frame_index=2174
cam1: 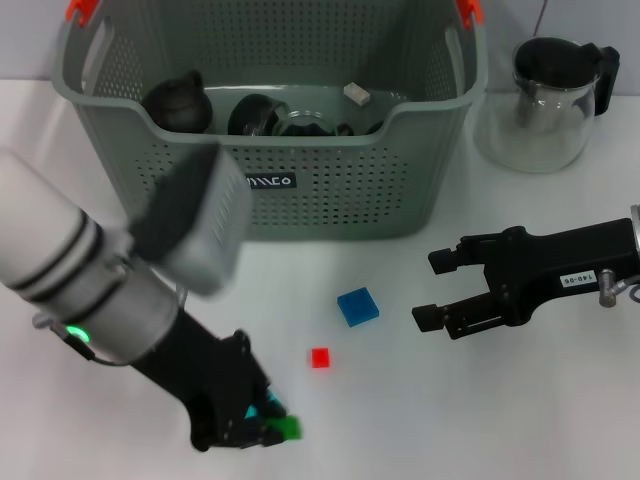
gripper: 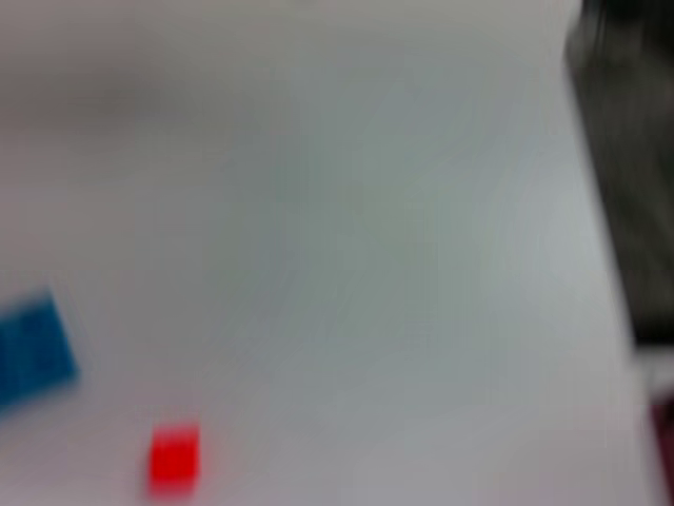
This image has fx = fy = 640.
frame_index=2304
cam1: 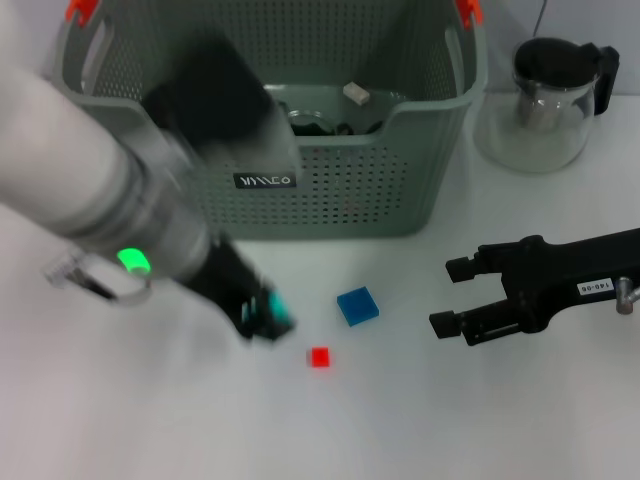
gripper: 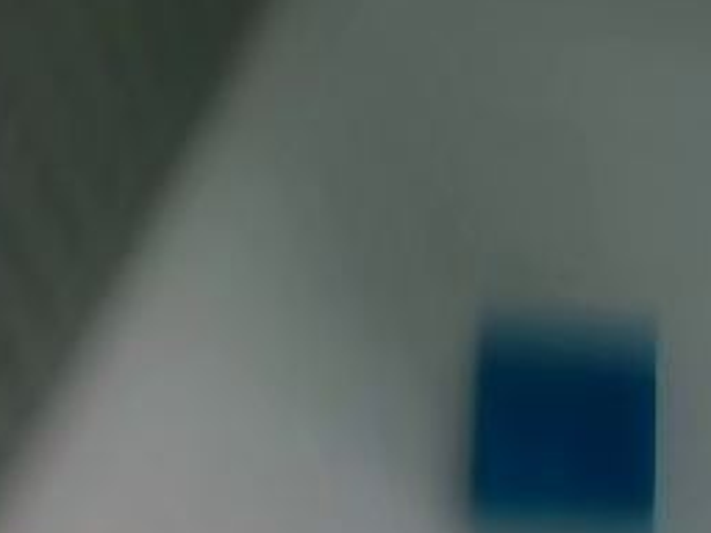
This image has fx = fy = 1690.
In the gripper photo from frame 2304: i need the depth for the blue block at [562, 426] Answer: Around 302 mm.
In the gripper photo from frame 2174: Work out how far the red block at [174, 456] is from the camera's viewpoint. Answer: Maybe 238 mm.
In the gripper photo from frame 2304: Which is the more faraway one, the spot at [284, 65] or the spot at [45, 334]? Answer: the spot at [284, 65]
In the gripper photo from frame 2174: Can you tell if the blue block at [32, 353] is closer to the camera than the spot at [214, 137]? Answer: yes
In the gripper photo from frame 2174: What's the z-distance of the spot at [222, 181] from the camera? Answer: Looks like 300 mm.
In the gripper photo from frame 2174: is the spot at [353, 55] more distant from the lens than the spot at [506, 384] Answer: yes
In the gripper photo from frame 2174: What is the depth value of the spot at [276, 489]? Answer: The depth is 241 mm.
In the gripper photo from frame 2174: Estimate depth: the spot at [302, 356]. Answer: About 267 mm.
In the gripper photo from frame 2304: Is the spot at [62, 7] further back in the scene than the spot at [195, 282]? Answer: no
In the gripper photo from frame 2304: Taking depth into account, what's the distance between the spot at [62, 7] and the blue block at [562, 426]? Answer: About 124 mm.
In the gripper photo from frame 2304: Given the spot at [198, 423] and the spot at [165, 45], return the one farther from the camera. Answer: The spot at [198, 423] is deeper.
